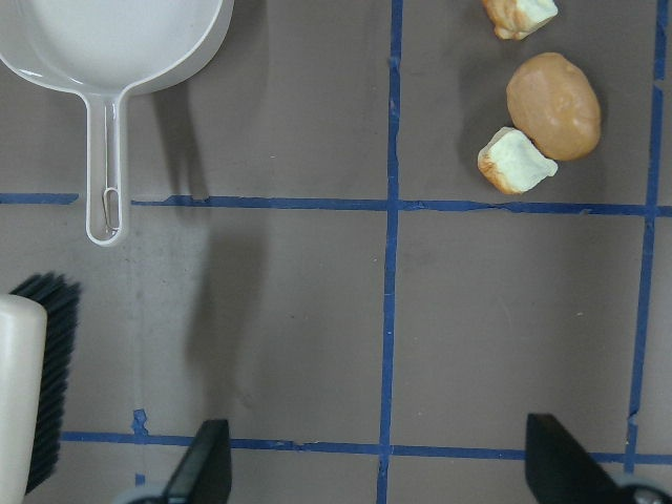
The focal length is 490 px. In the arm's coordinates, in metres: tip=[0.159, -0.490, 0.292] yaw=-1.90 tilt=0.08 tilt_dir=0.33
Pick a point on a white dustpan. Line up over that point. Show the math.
White dustpan: pixel (106, 51)
Where the gripper would land: (368, 297)
Offset right in the image ≈ -0.237 m
Offset up in the image ≈ 0.236 m
Image right, in the arm's axes = (cos(yaw), sin(yaw)) = (cos(-1.90), sin(-1.90)) = (-0.323, -0.946)
Image up, in the arm's axes = (-sin(yaw), cos(yaw)) = (0.946, -0.323)
Move = offset right × image right + offset up × image up = -0.237 × (-0.323, -0.946) + 0.236 × (0.946, -0.323) = (0.300, 0.148) m
Goal = tip + move = (0.159, -0.490) + (0.300, 0.148) = (0.459, -0.342) m
Distance to move = √(0.300² + 0.148²) = 0.335 m
Lined up before moving (within 0.02 m)? 0.335 ≥ 0.02, so no
